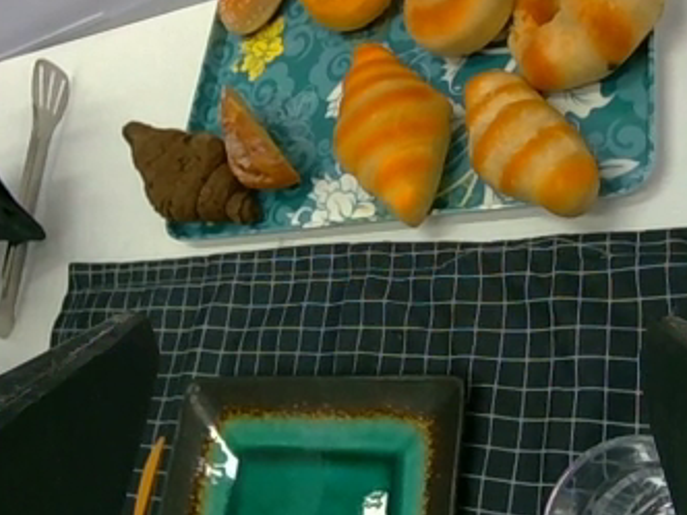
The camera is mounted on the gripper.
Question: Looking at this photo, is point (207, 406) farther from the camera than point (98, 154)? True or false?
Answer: false

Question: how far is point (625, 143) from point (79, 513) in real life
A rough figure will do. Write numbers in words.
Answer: forty-two centimetres

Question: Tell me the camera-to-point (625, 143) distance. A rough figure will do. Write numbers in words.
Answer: forty-seven centimetres

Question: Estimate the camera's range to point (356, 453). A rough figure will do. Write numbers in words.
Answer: forty-nine centimetres

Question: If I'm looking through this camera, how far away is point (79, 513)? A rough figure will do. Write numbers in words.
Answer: twelve centimetres

